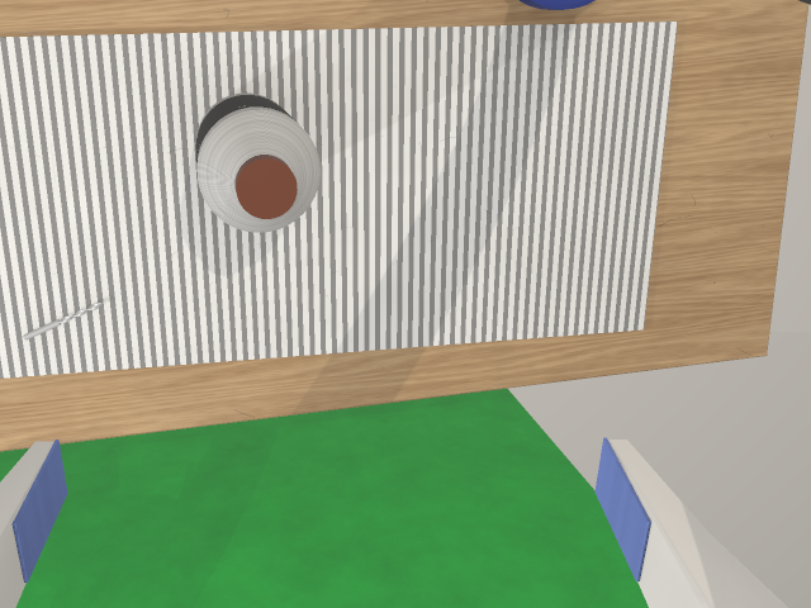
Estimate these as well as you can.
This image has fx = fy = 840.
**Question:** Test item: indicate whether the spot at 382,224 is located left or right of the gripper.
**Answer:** Right

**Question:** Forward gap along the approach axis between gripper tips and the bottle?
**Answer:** 269 millimeters

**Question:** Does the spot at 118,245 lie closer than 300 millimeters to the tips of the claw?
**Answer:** No

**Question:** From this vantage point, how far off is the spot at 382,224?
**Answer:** 589 millimeters

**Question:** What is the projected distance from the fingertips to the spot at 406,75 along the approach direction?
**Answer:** 442 millimeters

